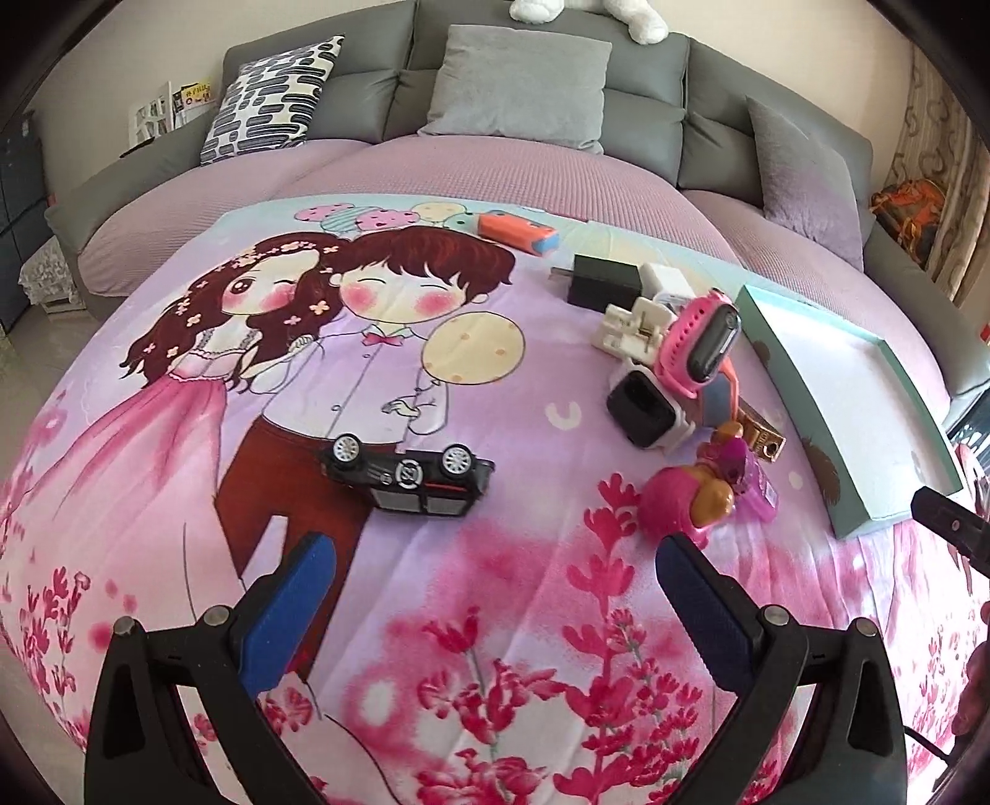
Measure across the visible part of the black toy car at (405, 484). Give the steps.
Actual size ≈ 2.4 cm
Edges: (403, 511), (408, 450)
Apparent size = √((408 - 403)² + (511 - 450)²) = 61 px
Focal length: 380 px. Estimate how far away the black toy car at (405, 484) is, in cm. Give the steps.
Depth = focal length × actual size / apparent size = 380 × 2.4 / 61 = 15.0 cm
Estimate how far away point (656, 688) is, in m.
0.115
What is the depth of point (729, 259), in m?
0.439
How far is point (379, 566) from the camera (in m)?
0.143
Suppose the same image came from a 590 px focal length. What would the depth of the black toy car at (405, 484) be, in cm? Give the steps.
Depth = focal length × actual size / apparent size = 590 × 2.4 / 61 = 23.2 cm
